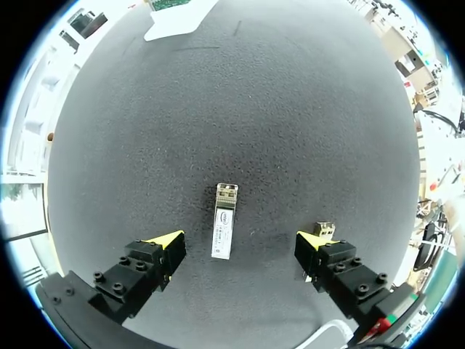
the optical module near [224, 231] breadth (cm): 1.3
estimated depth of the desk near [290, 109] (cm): 11.3
